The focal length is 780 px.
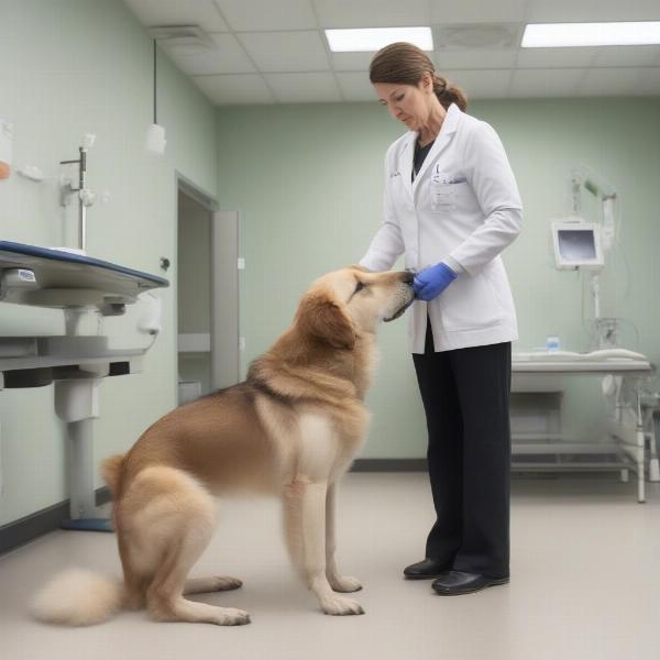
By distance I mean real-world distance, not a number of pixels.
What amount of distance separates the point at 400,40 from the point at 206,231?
7.79ft

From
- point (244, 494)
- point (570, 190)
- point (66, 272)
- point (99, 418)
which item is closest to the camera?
point (244, 494)

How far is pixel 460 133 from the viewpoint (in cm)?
240

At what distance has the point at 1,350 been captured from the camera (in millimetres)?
2693

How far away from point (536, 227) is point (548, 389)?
1217 millimetres

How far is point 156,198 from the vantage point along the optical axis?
4.63 metres

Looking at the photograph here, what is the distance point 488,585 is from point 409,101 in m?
1.52

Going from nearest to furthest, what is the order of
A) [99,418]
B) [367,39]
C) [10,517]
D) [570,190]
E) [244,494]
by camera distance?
1. [244,494]
2. [10,517]
3. [99,418]
4. [367,39]
5. [570,190]

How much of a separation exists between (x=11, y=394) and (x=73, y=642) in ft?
4.45

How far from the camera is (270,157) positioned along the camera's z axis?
5805 mm

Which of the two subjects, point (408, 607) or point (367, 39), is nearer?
point (408, 607)

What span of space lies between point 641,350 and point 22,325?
13.8 ft

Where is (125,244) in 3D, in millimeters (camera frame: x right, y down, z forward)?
(-1088, -455, 4164)

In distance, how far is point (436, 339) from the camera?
2.45 metres

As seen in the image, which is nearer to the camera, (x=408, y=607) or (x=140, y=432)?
(x=408, y=607)

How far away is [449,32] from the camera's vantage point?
4.48 m

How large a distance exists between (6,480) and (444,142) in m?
2.06

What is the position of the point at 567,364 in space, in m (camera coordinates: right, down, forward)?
(1.24, 0.18, 4.08)

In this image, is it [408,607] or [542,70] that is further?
[542,70]

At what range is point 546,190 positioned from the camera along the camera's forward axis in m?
5.61

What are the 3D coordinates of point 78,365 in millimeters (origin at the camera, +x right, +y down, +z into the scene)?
(-954, 136, 2965)

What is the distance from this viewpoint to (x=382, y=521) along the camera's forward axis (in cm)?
355

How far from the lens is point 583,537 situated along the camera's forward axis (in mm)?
3232
